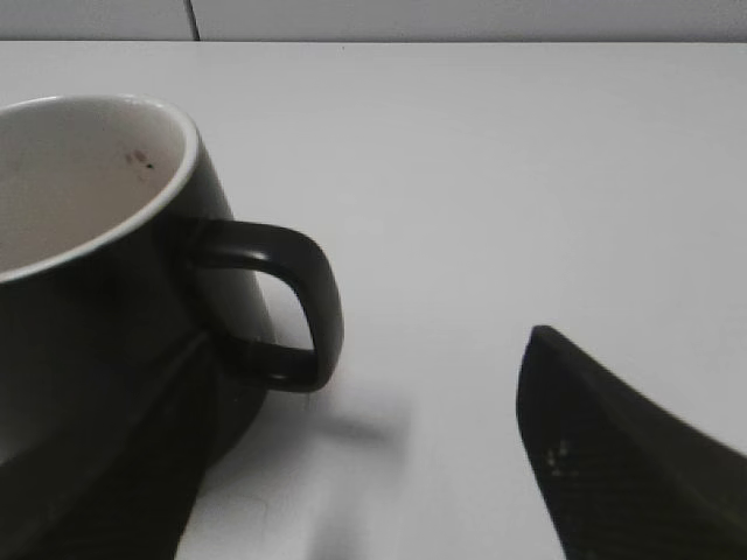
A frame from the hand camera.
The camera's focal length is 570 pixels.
How far ahead along the tool axis is the mug from the TCP? Roughly is fine. 1 cm more.
To center the gripper on the mug, go left or right? I'd say left.
To aim at the mug, must I shift up or down in what my camera sees? That's a move up.
